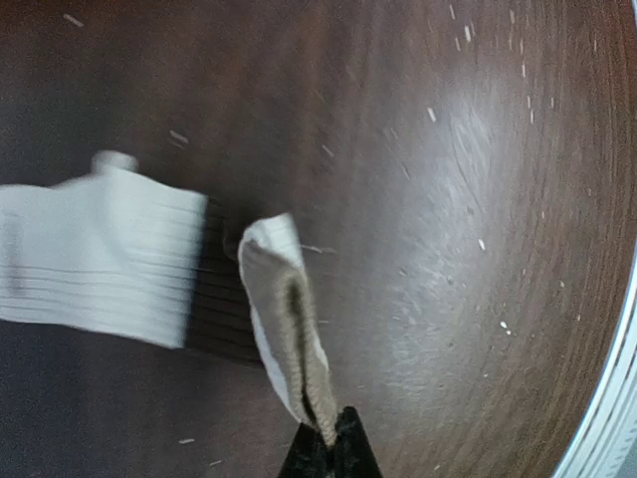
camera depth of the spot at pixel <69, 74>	15 cm
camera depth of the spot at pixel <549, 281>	19 cm
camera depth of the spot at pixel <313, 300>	17 cm
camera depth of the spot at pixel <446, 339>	18 cm
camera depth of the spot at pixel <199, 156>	16 cm
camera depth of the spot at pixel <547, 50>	18 cm
